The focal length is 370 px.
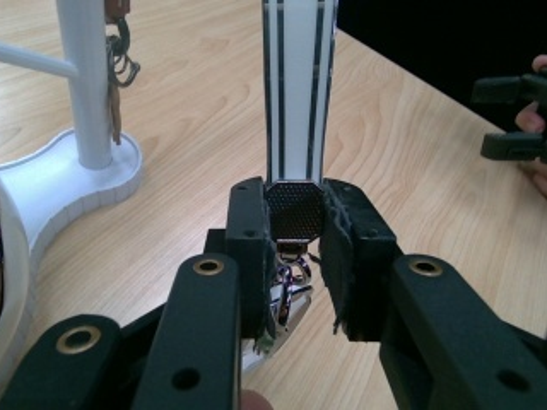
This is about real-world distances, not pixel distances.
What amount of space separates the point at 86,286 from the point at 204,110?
17.8cm

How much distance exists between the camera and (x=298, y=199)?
0.10 meters

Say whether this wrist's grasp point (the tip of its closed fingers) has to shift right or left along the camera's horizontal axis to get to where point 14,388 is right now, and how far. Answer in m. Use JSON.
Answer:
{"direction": "left", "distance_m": 0.039}

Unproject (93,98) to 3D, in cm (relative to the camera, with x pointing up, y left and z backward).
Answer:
(5.6, 9.5, -18.9)

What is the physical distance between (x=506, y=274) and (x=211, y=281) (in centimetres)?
30.9

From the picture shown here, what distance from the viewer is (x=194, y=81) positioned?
13.16 inches

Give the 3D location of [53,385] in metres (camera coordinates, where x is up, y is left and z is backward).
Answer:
(-0.025, 0.030, -0.049)

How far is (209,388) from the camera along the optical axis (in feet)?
0.16

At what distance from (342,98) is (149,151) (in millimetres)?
222

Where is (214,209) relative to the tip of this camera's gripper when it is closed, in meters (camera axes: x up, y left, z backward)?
(0.005, 0.045, -0.139)

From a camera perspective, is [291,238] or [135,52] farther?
[135,52]

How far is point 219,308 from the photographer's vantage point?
0.203ft

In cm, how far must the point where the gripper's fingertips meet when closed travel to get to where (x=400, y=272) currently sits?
4.6

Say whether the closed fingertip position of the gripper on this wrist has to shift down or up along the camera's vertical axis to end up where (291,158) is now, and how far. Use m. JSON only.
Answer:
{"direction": "up", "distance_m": 0.020}

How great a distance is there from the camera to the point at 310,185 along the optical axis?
4.05 inches

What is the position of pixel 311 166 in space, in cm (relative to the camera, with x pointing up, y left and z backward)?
(1.1, -1.0, -10.3)

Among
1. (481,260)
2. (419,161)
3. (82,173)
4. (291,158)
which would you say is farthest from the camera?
(419,161)

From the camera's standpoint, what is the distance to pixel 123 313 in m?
0.19

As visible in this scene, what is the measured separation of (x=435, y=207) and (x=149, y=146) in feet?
0.80

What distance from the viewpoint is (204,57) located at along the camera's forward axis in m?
0.36

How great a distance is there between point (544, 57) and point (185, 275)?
0.46m

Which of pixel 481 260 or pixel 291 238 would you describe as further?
pixel 481 260

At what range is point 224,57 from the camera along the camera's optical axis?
0.38 meters

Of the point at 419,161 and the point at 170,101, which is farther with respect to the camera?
the point at 419,161

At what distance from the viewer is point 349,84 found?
42.0cm

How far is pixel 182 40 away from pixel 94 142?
8.10 inches

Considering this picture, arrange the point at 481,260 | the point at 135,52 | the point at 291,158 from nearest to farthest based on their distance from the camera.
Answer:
the point at 291,158 → the point at 481,260 → the point at 135,52
